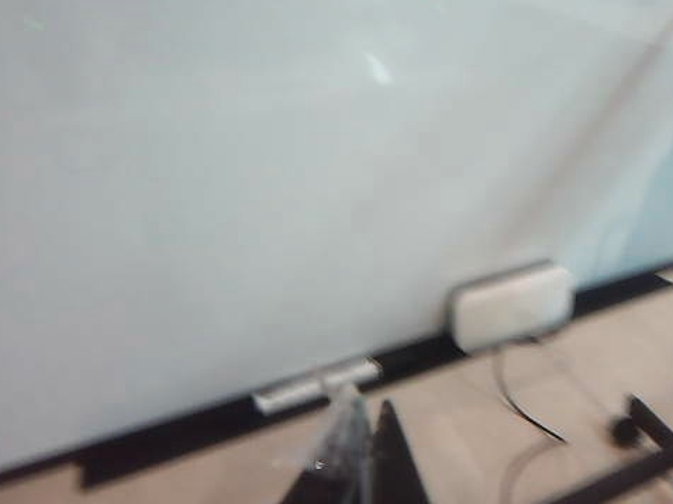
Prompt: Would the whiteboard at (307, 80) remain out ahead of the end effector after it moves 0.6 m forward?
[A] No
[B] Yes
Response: [A] No

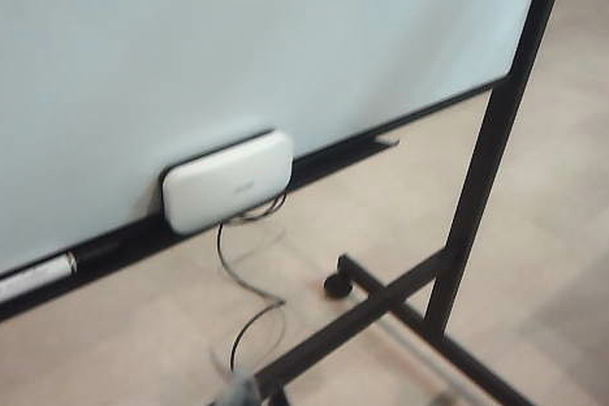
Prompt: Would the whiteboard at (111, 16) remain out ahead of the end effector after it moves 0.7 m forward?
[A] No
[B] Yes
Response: [A] No

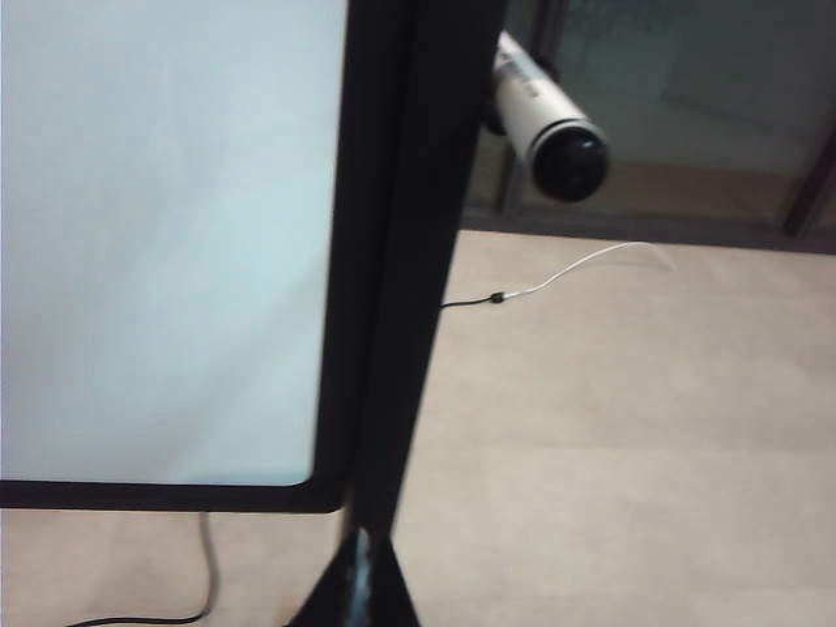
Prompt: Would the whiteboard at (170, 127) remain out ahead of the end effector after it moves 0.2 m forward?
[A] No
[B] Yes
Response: [A] No

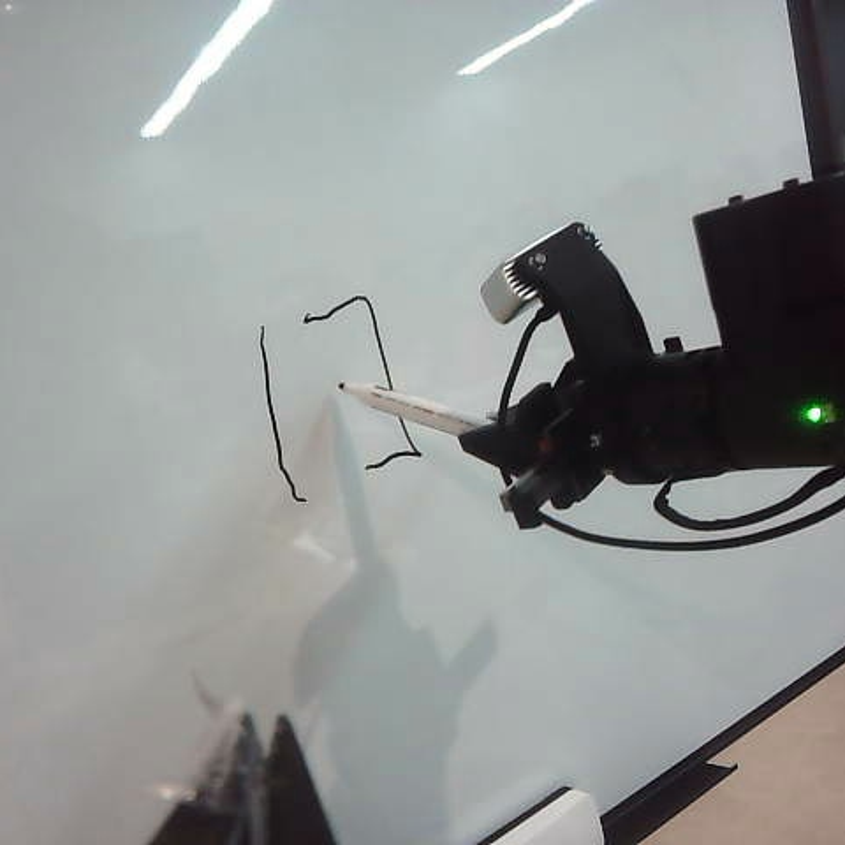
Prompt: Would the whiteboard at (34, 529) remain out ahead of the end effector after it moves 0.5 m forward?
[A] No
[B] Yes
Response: [A] No

